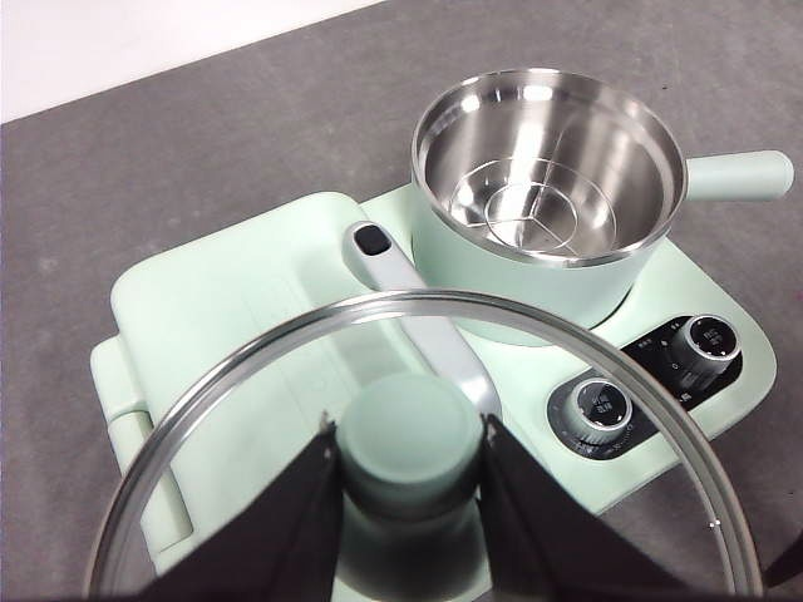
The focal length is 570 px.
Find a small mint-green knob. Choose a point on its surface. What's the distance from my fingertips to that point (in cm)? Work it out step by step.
Where the fingertips would meet: at (415, 438), depth ~ 12.3 cm
Small mint-green knob: at (410, 429), depth ~ 11.1 cm
Forward = object depth - fingertip depth = 11.1 - 12.3 = -1.2 cm
Right of the fingertips ~ -0.1 cm
Down from the fingertips ~ -0.5 cm
Total distance = sqrt(forward**2 + right**2 + down**2) = sqrt((-1.2)**2 + (-0.1)**2 + (-0.5)**2) = 1.3 cm
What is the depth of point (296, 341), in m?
0.172
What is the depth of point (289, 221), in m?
0.372
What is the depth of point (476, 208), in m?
0.387
